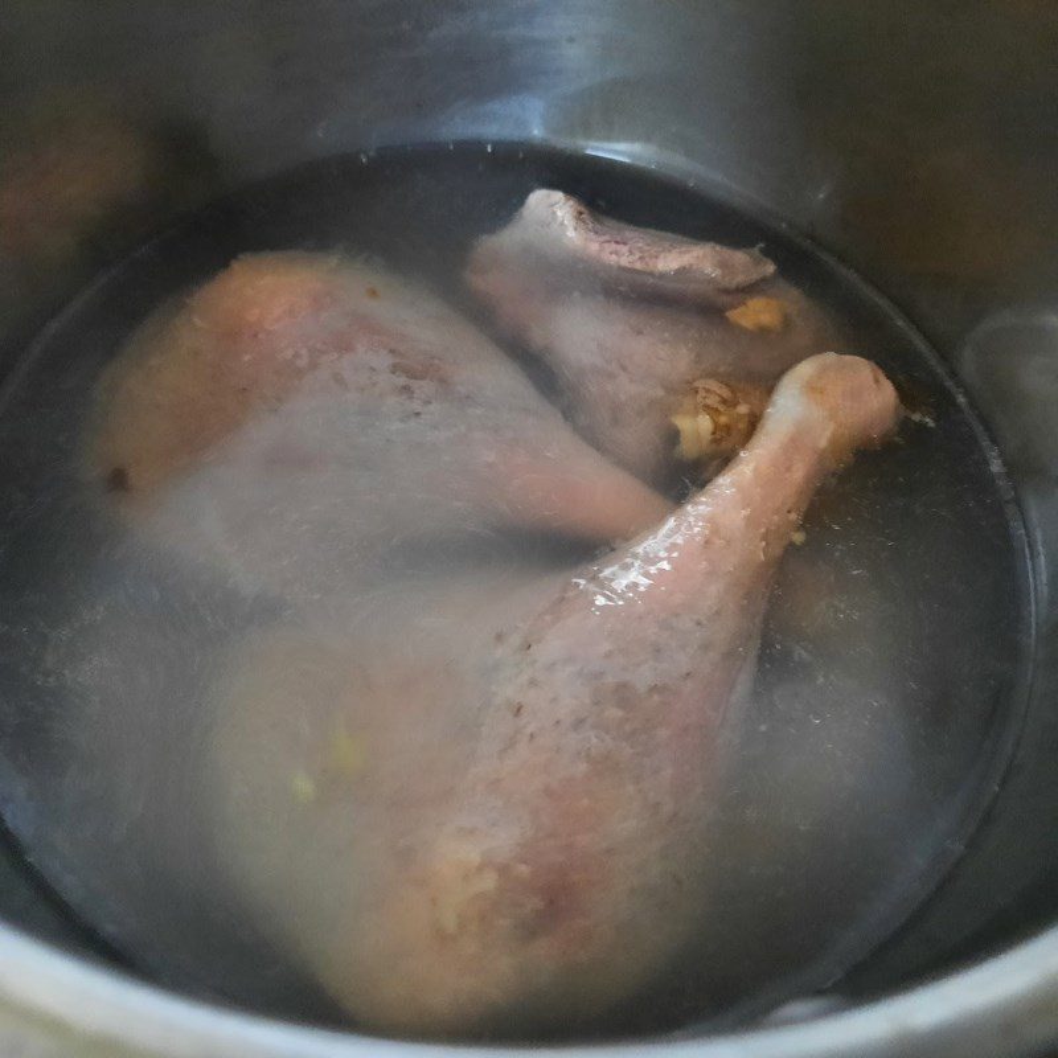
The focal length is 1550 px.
What distance separates the piece of ginger located at (x=716, y=418) from the camera (inches)?
Around 15 inches
Which of the two, point (x=948, y=724) or point (x=749, y=5), is further from the camera?
Point (x=749, y=5)
how about point (x=685, y=675), is it farther than 20 inches from the camera
No
How much distance separates the camera from point (x=525, y=778) (inches)?
Around 13 inches
